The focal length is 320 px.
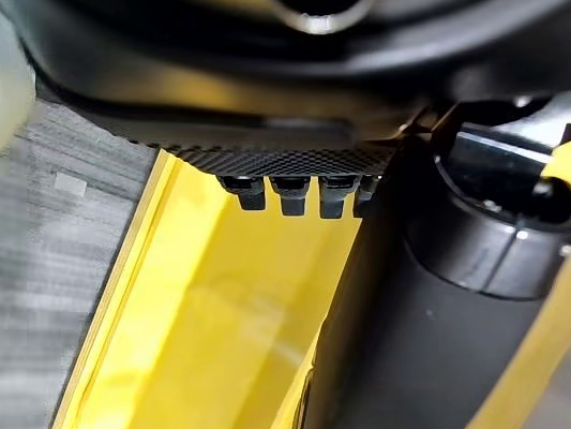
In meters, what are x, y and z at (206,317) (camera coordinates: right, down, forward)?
(-0.137, 0.182, 0.565)

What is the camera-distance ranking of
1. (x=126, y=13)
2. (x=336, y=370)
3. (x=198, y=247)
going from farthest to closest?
(x=198, y=247)
(x=336, y=370)
(x=126, y=13)

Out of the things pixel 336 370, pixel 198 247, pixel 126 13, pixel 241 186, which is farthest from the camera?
pixel 198 247

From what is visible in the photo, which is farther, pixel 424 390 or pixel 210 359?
pixel 210 359

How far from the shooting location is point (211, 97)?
0.056 m

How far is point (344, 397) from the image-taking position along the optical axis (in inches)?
2.67

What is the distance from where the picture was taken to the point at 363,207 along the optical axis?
0.166 meters

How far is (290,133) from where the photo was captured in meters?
0.064

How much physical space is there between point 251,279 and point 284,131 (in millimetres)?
540

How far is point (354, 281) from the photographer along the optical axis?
0.067 metres

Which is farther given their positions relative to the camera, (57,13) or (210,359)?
(210,359)

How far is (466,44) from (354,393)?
0.066 metres

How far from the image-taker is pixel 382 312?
0.059 metres

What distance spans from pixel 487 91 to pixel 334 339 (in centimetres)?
5.6

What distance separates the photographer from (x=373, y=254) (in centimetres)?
6.2

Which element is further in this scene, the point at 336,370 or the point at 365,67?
the point at 336,370

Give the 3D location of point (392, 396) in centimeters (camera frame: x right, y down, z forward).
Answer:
(2.3, 3.9, 6.4)

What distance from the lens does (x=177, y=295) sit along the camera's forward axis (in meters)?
0.525

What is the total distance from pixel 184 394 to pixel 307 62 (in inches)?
26.75

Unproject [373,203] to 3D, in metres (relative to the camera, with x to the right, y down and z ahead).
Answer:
(0.019, -0.002, 0.067)

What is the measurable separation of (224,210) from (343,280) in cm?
45.6

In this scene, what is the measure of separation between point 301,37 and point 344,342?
57 millimetres

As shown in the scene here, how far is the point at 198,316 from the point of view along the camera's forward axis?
0.557 meters
